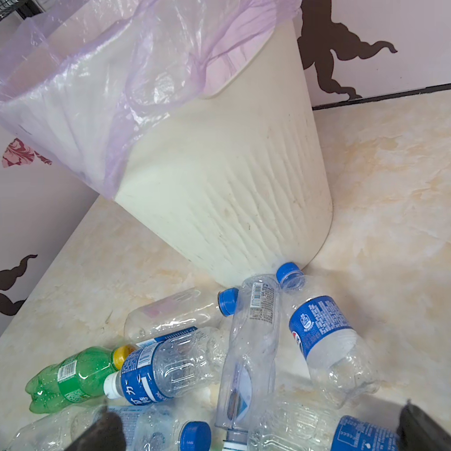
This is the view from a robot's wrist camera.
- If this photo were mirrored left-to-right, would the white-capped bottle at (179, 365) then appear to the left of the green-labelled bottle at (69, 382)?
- yes
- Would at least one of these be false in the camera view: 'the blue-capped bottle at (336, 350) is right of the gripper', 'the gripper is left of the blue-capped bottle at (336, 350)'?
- no
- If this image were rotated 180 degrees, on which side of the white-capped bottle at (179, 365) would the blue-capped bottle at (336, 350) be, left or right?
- left
